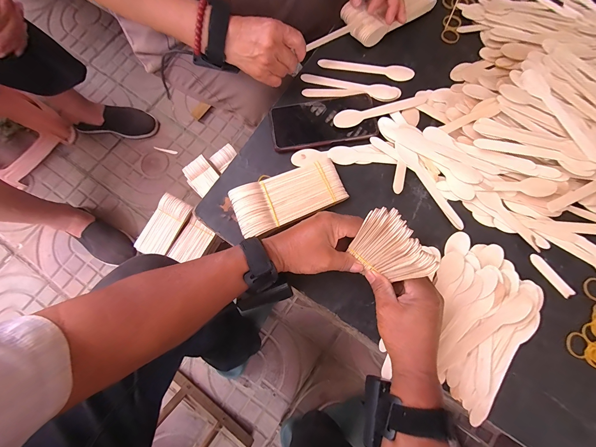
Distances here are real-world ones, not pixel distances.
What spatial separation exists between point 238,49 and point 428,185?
1.109 feet

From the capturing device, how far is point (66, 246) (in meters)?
0.861

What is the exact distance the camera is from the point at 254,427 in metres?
0.724

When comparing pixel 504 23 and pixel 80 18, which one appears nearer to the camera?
pixel 504 23

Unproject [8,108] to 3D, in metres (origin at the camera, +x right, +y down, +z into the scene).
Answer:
(-0.862, -0.343, 0.798)

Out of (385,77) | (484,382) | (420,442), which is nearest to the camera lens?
(420,442)

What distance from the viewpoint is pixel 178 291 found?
0.261m

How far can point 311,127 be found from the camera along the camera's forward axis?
40.8 cm

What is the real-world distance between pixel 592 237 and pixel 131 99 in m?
1.276

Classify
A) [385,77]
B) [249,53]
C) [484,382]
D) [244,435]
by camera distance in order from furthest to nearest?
1. [244,435]
2. [385,77]
3. [249,53]
4. [484,382]

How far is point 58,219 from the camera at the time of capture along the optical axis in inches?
28.70

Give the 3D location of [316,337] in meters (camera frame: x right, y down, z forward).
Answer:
(0.052, 0.325, 0.764)

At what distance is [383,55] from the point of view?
46.4 cm

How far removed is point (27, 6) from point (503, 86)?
6.057ft

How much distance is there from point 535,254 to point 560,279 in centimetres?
4.4

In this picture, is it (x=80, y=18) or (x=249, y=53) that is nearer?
(x=249, y=53)

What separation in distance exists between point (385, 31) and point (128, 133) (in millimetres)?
878

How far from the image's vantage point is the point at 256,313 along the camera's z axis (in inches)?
27.64

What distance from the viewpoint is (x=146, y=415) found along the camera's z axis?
390 mm

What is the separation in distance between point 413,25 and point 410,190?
32.0cm

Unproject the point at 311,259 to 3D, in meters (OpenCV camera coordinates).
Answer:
(0.016, 0.041, 0.305)

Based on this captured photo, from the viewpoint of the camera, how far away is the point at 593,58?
443 mm

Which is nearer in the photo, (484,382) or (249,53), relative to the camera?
(484,382)
